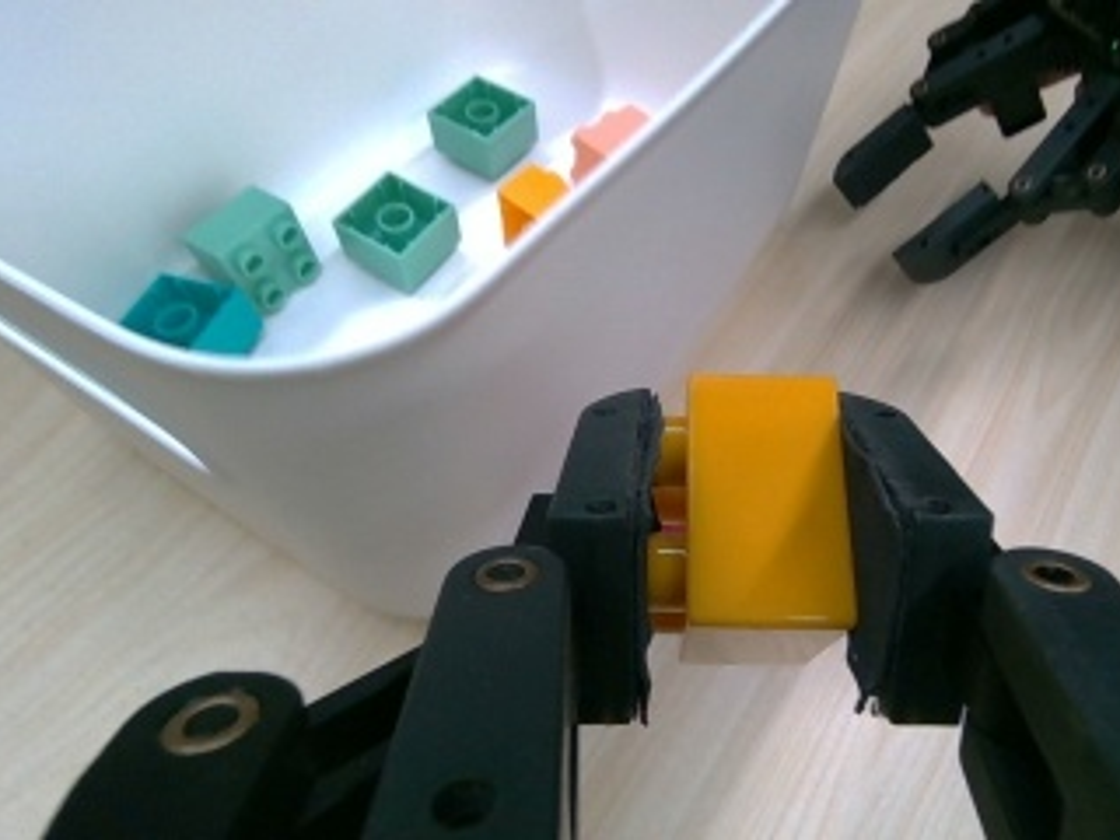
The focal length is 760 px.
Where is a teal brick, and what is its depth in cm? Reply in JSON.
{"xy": [400, 222], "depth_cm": 28.5}
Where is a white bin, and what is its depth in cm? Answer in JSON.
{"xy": [369, 439], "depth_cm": 12.1}
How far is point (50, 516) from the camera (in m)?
0.23
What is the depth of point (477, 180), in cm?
32.1
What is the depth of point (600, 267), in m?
0.15
